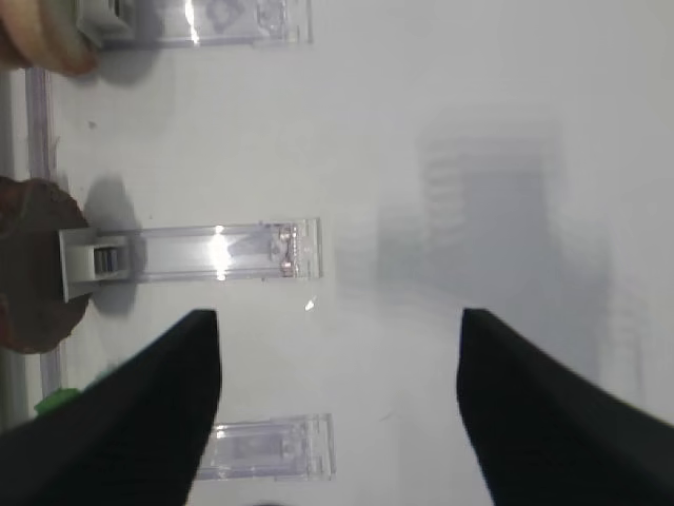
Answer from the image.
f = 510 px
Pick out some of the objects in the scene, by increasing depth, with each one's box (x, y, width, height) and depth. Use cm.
brown round object: [0, 0, 97, 75], 24.7 cm
brown round object: [0, 177, 90, 176], 25.7 cm
brown round object: [0, 20, 29, 51], 26.4 cm
white plastic clip: [59, 229, 71, 74], 28.3 cm
clear plastic strip: [100, 218, 222, 65], 32.3 cm
clear plastic strip: [25, 69, 37, 327], 32.4 cm
clear plastic strip: [197, 414, 139, 67], 32.7 cm

